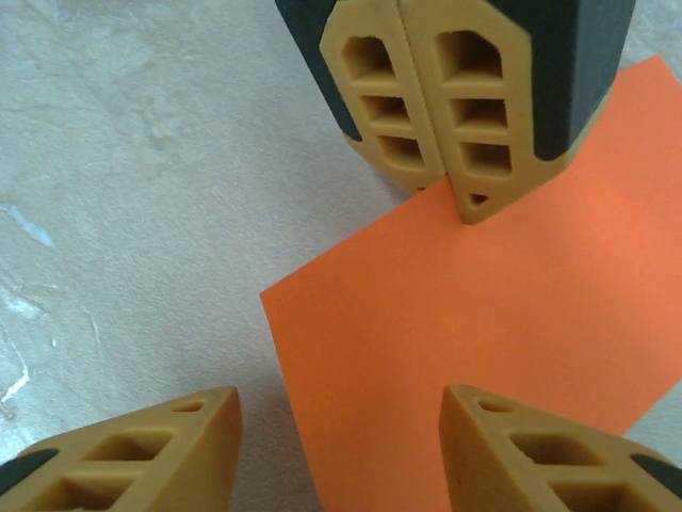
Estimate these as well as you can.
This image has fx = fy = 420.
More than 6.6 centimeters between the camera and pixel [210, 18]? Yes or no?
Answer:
yes
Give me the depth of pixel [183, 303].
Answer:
11.3 centimeters
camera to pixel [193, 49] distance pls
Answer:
13.6 centimeters
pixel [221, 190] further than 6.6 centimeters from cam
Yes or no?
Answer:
yes
